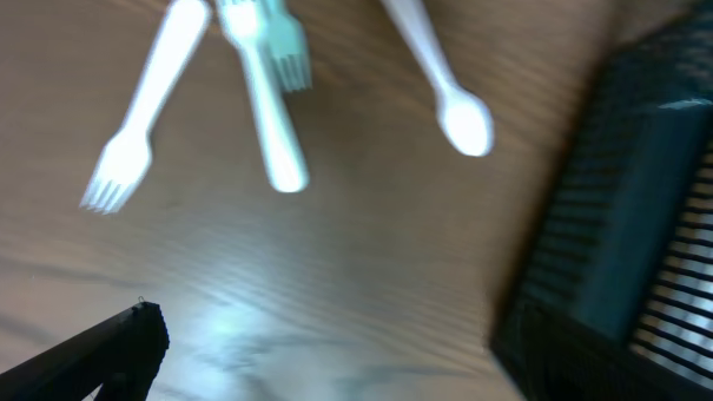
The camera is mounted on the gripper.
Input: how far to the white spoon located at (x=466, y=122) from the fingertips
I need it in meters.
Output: 0.233 m
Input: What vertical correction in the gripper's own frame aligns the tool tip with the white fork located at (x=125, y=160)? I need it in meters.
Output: down by 0.027 m
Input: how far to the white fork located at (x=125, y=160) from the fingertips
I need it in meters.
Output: 0.232 m
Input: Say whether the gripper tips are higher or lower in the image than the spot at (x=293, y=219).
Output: lower
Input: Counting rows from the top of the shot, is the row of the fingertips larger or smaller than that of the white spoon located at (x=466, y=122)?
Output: larger
